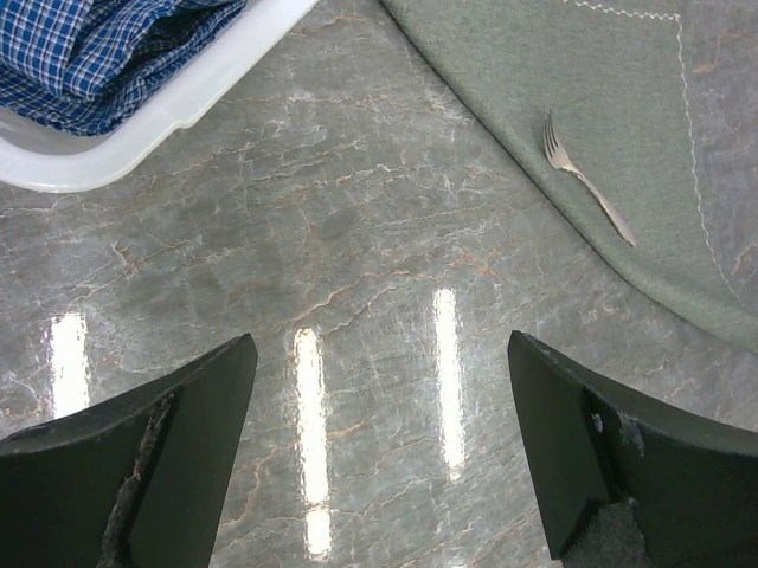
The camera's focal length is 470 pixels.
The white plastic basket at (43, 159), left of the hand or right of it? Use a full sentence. With the gripper as reference, the white plastic basket at (43, 159) sits to the left.
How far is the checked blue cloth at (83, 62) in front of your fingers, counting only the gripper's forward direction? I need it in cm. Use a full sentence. To be level with the checked blue cloth at (83, 62), the gripper must still advance 12.4 centimeters.
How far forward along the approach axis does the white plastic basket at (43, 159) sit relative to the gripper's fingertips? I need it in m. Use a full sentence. Ignoring sideways offset, the white plastic basket at (43, 159) is ahead of the fingertips along the tool axis by 0.066 meters.
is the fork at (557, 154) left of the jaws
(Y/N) N
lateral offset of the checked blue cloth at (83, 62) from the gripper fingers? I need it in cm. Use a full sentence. The lateral offset of the checked blue cloth at (83, 62) from the gripper fingertips is 13.1 centimeters left.
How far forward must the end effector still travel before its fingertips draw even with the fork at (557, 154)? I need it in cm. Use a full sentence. To be level with the fork at (557, 154), the gripper must still advance 30.2 centimeters.
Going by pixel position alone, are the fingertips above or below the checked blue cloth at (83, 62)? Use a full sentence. The fingertips appear below the checked blue cloth at (83, 62) in the image.
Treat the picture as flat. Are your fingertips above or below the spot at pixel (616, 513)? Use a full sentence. In the picture, the fingertips are above the spot at pixel (616, 513).
